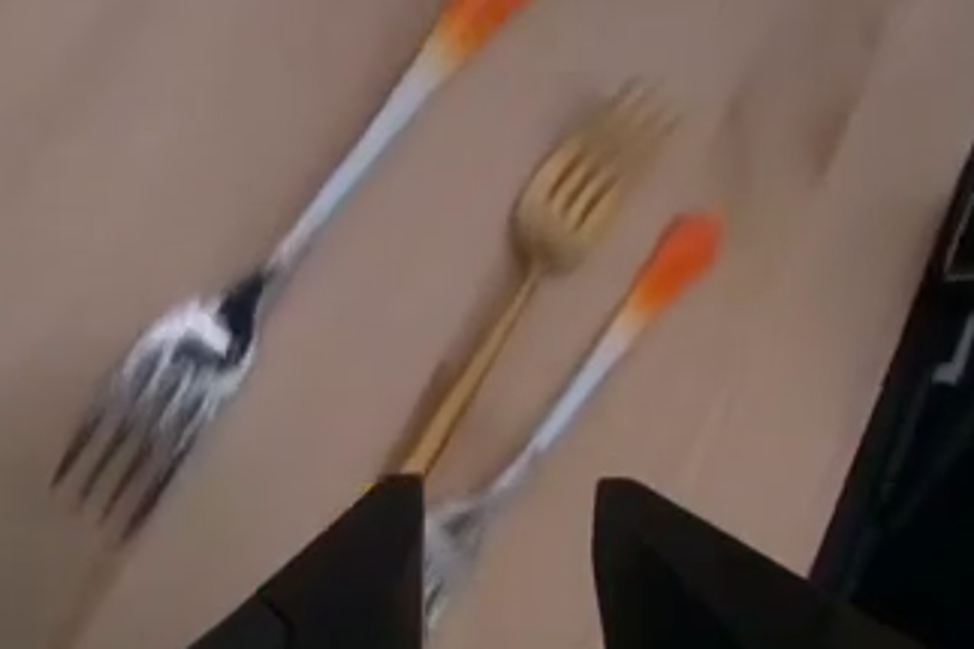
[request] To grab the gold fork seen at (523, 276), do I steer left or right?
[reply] That's right.
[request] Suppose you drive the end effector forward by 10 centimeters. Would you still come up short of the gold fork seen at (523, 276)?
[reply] yes
